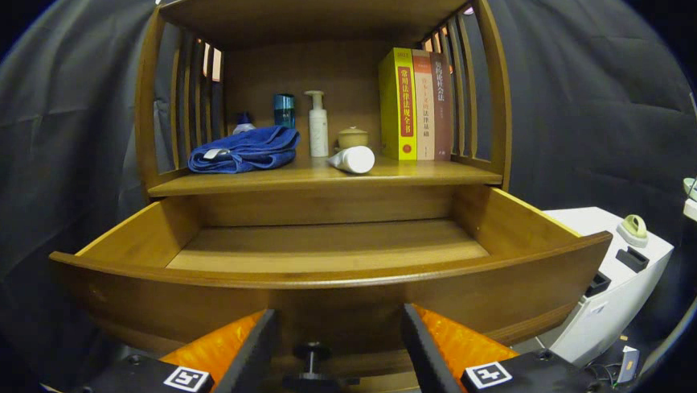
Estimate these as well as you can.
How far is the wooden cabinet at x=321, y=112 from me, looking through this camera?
approx. 622 millimetres
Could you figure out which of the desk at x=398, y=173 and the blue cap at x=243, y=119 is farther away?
the blue cap
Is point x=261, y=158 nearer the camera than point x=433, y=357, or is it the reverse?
point x=433, y=357
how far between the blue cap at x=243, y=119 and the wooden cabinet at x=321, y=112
approx. 203 millimetres
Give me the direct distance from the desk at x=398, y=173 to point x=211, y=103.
approx. 495 millimetres
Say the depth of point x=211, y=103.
approx. 545 millimetres
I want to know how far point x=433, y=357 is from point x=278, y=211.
approx. 426 millimetres
